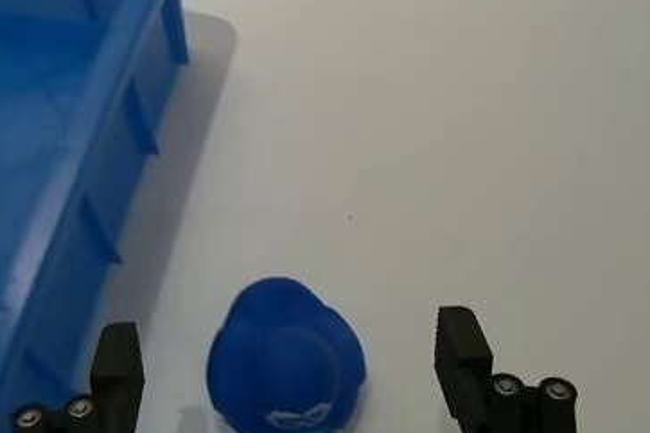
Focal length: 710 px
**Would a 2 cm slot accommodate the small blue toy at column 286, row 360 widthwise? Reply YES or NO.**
NO

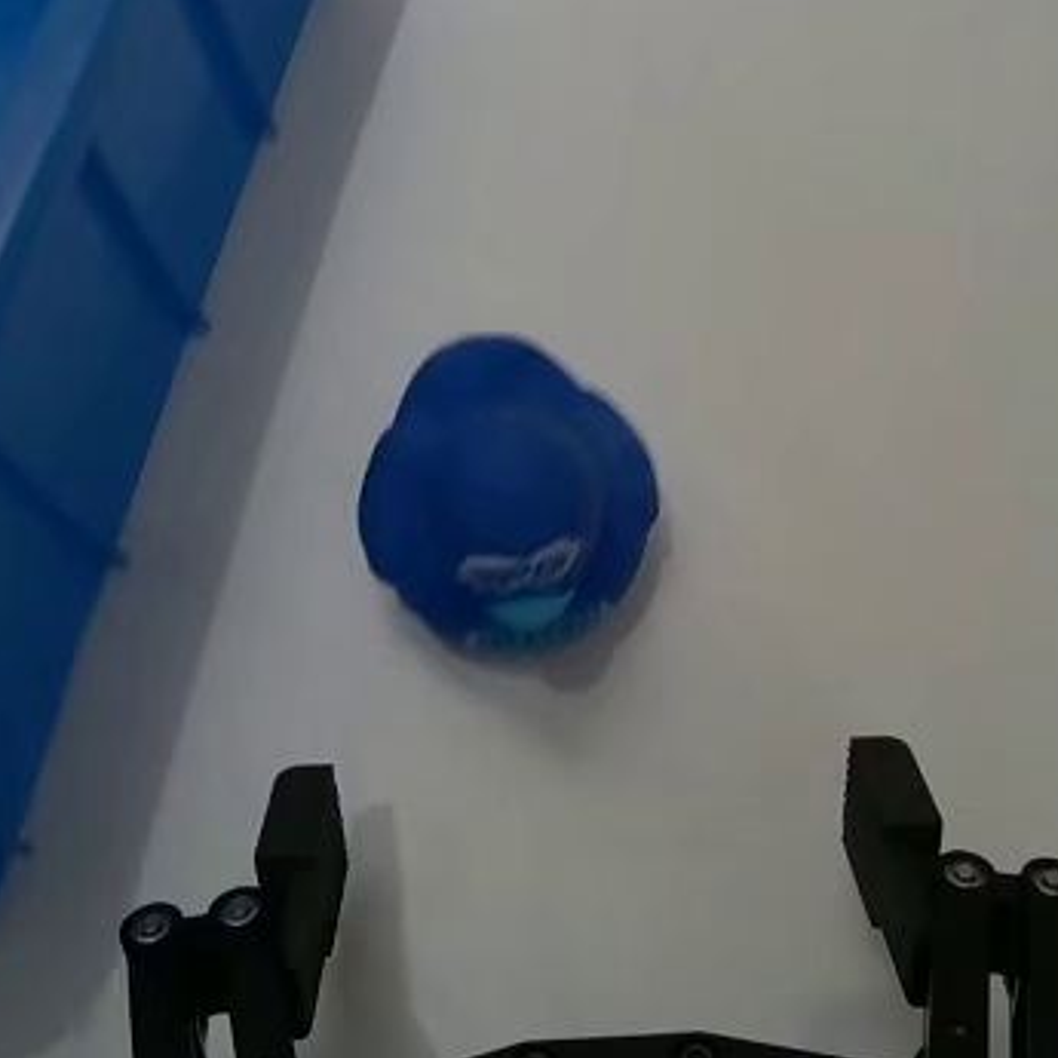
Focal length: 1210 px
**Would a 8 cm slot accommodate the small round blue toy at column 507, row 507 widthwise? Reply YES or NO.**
YES

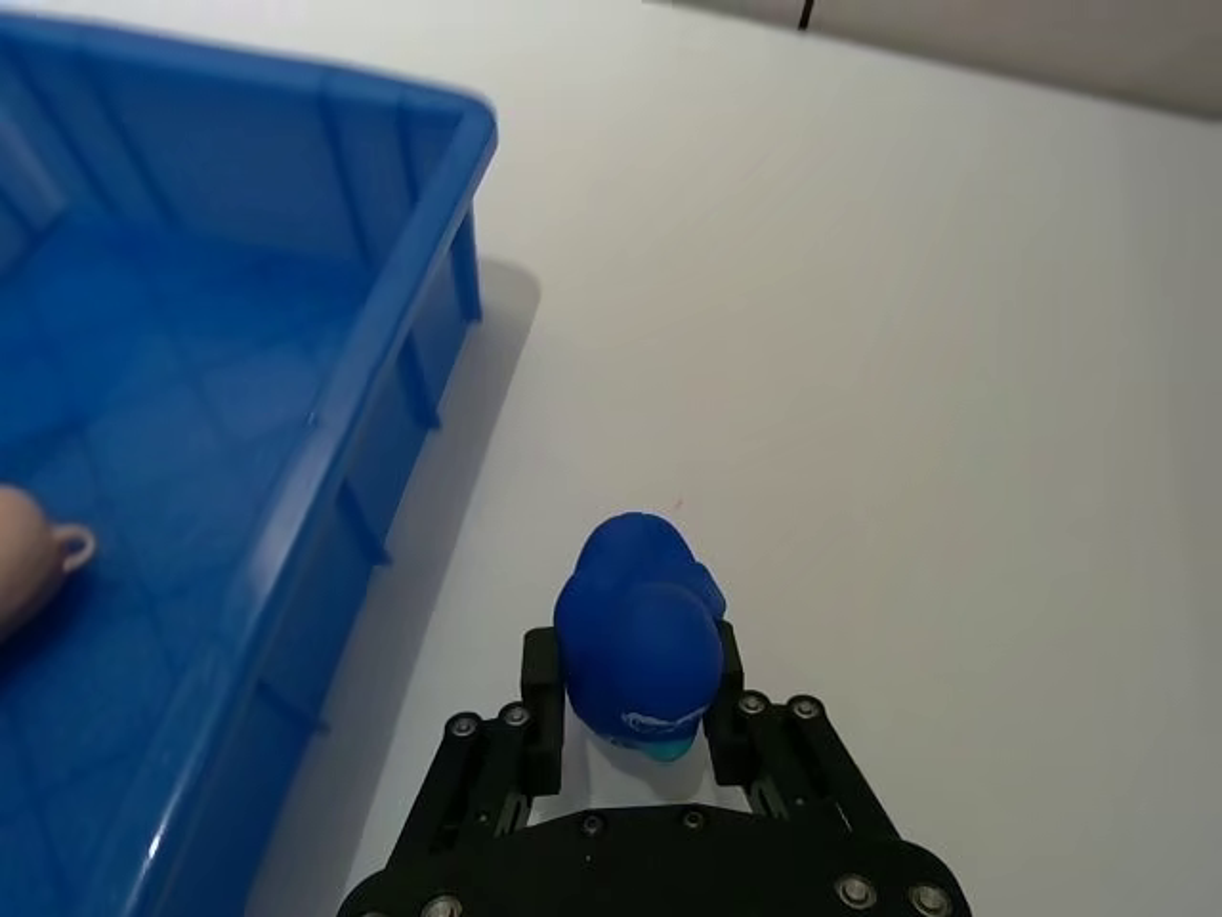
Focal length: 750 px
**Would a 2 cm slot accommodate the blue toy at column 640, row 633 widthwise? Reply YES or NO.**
NO

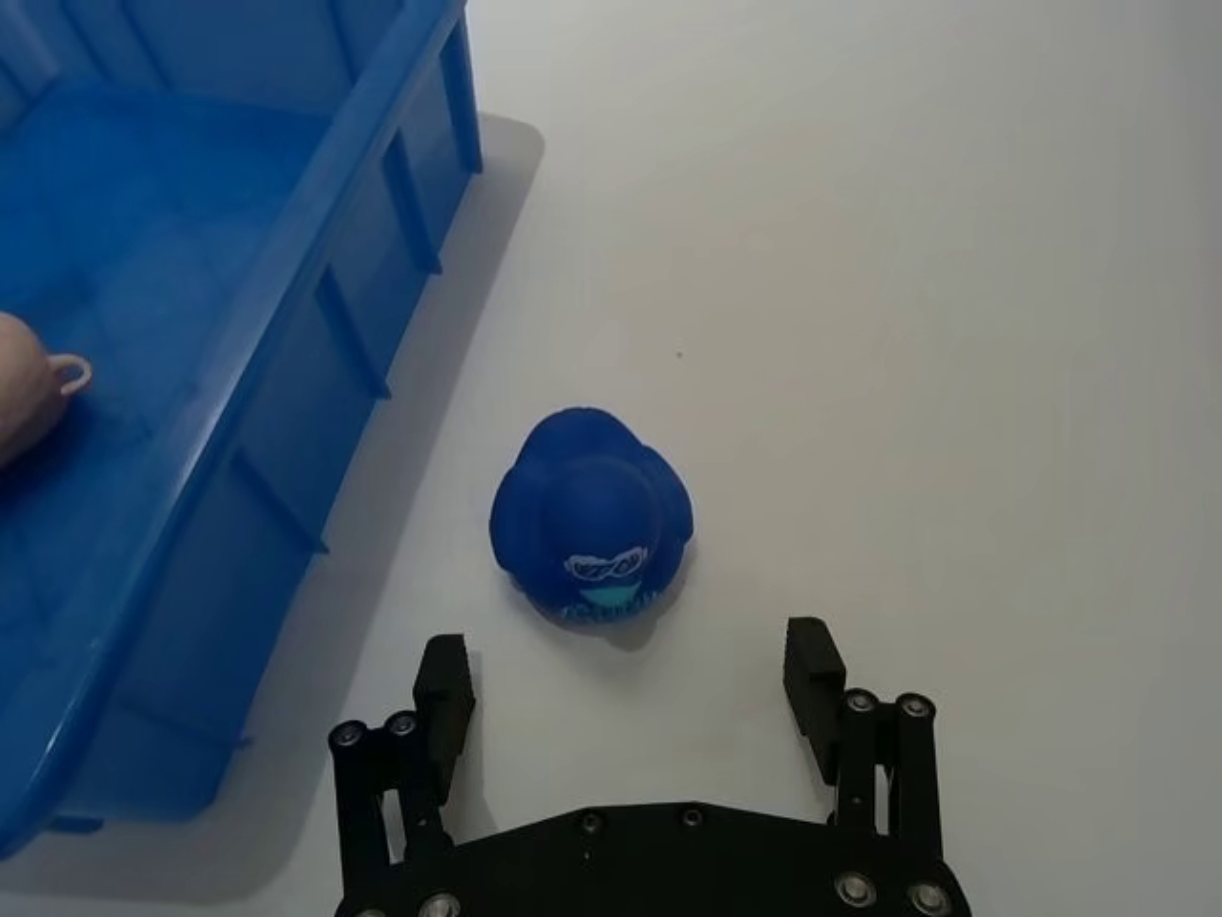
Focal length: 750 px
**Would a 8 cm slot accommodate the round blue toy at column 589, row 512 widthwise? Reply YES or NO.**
YES

